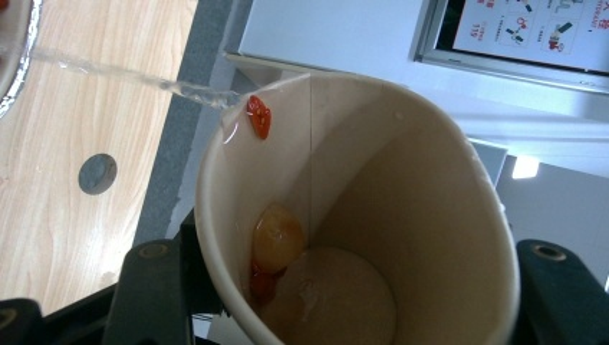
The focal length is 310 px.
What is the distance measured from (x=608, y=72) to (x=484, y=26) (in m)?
0.480

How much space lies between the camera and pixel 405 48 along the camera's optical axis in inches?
53.75

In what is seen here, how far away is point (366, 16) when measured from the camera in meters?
1.396

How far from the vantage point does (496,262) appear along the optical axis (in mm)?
66

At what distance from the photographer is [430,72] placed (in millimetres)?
1347

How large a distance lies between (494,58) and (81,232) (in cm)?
150.0

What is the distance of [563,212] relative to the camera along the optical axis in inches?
75.76

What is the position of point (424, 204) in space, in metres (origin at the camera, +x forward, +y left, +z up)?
(0.098, -0.038, -0.010)

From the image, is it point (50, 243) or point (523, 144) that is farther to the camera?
point (523, 144)

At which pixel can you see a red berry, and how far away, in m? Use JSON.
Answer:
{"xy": [259, 115], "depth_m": 0.094}

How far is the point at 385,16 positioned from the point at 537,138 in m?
1.000

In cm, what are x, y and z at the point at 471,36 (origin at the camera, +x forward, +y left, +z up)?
(130.0, -70.6, 56.9)

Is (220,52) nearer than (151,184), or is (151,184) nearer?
(151,184)

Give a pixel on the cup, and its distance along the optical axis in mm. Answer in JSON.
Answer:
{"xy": [415, 187], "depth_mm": 102}

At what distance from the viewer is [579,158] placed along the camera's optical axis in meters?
1.700

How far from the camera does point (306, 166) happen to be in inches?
5.11

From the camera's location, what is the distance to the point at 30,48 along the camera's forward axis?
15.2cm

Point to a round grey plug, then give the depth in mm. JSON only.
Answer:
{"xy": [96, 173], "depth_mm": 357}

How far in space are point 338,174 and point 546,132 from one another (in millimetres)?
1767

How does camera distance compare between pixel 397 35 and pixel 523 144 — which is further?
pixel 523 144
